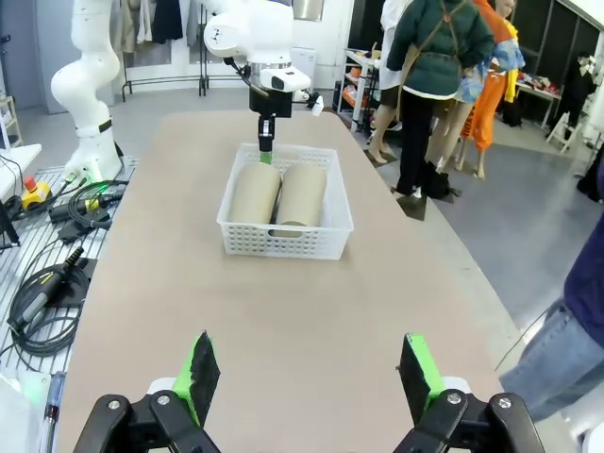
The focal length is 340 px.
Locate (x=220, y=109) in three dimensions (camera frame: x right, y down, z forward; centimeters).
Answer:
(-87.9, -138.7, 332.9)

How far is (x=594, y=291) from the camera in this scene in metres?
0.485

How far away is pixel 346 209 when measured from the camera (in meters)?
0.554

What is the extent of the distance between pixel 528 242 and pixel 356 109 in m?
1.929

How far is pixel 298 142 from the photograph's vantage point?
906mm

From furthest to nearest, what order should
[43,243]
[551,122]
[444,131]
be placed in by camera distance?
[551,122], [444,131], [43,243]

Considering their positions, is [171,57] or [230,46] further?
[171,57]

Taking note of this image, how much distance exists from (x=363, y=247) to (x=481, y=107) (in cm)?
246.9

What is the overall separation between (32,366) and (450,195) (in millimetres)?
2624

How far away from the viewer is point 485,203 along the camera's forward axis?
2434 mm

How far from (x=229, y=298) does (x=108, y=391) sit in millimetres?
221

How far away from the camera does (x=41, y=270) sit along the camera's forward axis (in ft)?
2.054

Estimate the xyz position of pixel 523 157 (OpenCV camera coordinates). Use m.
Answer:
(2.567, -0.989, 3.357)

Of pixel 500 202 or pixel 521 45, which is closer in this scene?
pixel 500 202

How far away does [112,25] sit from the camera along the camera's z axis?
112.83 inches

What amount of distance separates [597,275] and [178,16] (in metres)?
4.179

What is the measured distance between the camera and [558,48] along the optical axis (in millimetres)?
3909

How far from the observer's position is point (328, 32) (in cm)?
361.1

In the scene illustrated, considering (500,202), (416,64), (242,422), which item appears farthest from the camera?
(500,202)

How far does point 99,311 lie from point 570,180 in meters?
4.444

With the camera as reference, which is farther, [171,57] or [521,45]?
[521,45]

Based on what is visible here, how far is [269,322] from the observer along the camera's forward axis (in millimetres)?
467

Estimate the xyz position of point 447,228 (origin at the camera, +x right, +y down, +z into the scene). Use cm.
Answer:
(94.6, -8.3, 212.2)
